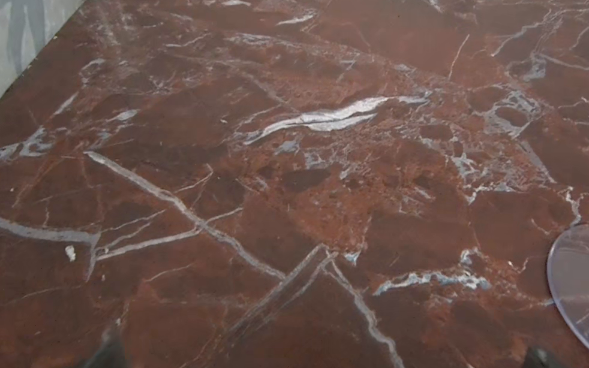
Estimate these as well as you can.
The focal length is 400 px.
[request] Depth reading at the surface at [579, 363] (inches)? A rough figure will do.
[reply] It's roughly 7 inches from the lens.
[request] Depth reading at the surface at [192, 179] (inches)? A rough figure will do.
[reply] It's roughly 9 inches from the lens.
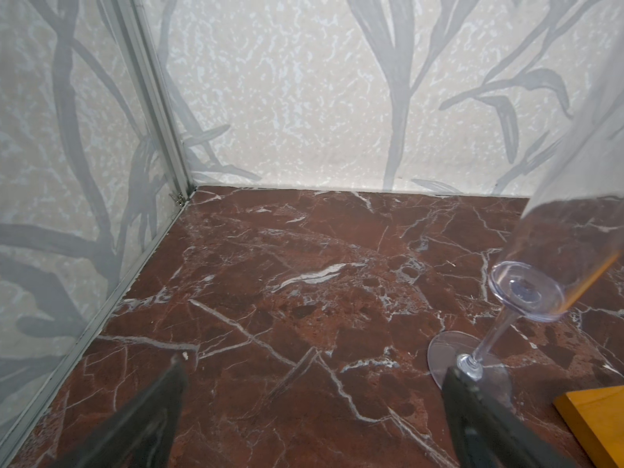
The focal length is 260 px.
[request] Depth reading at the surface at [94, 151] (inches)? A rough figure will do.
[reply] It's roughly 13 inches from the lens.
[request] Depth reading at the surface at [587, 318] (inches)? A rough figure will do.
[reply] It's roughly 11 inches from the lens.
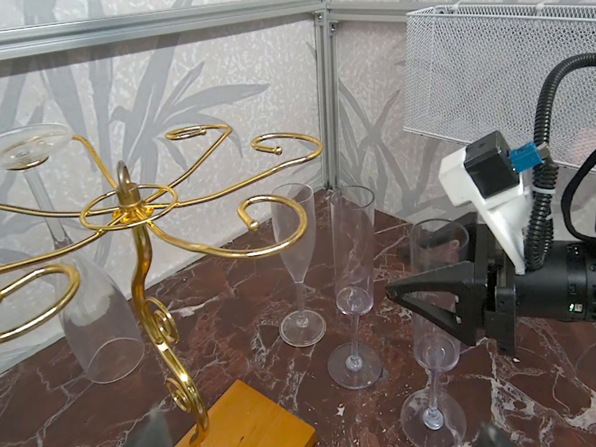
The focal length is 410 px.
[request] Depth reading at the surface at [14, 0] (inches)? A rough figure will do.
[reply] It's roughly 20 inches from the lens.
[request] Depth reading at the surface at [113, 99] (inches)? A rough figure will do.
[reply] It's roughly 25 inches from the lens.
